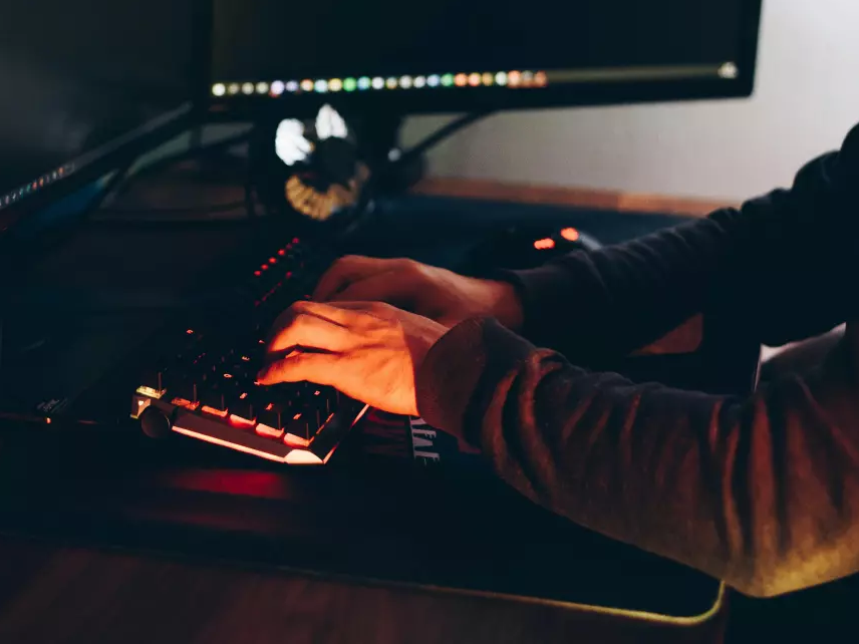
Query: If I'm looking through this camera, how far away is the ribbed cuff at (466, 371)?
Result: Around 140 centimetres.
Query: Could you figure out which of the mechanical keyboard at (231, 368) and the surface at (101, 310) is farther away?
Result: The surface at (101, 310).
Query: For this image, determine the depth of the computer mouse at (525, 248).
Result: Around 180 centimetres.
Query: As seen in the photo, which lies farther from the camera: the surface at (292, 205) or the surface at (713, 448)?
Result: The surface at (292, 205).
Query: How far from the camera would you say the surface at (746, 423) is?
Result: Around 131 centimetres.
